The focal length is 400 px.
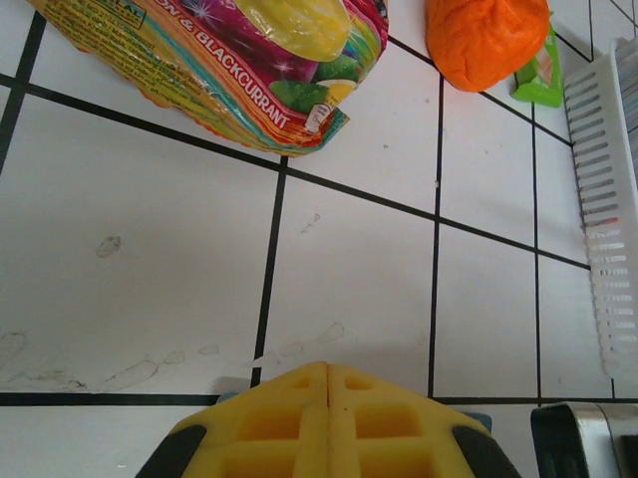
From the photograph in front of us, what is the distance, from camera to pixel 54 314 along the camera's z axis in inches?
5.05

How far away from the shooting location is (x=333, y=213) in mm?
191

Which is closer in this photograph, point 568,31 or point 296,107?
point 296,107

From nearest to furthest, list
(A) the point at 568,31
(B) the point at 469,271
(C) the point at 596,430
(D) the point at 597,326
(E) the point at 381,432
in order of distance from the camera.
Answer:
(E) the point at 381,432
(C) the point at 596,430
(B) the point at 469,271
(D) the point at 597,326
(A) the point at 568,31

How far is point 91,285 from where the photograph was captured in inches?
5.31

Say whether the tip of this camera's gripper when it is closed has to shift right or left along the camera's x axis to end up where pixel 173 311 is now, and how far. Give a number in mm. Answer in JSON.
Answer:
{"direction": "left", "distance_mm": 55}

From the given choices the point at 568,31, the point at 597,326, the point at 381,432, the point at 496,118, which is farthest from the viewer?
the point at 568,31

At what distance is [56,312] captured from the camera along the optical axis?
129mm

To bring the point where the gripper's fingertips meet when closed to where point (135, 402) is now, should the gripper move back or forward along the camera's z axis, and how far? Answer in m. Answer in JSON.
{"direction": "forward", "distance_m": 0.043}

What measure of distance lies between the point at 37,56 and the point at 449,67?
209mm

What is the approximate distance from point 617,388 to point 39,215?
1.292ft

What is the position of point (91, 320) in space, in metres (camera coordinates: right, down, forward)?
(-0.077, 0.027, 0.133)

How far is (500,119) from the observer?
276 mm

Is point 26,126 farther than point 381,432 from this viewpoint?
Yes

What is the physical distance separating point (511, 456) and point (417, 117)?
8.26 inches

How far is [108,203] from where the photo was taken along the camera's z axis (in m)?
0.141

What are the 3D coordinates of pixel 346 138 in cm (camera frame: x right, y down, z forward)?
(1.5, -5.3, 20.2)

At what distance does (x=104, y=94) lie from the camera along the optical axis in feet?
0.477

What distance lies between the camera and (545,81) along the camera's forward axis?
0.286 m

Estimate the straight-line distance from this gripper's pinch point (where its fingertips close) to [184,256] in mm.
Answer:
84

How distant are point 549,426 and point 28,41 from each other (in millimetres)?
238

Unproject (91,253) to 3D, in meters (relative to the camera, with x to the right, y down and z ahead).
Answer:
(-0.079, 0.004, 0.136)

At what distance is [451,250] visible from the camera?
9.07 inches

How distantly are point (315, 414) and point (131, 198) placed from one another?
114mm

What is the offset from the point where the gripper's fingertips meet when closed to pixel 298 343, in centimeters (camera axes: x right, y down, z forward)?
(-1.0, 1.0, 7.8)

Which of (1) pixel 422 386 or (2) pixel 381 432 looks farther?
(1) pixel 422 386

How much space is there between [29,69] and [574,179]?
1.177ft
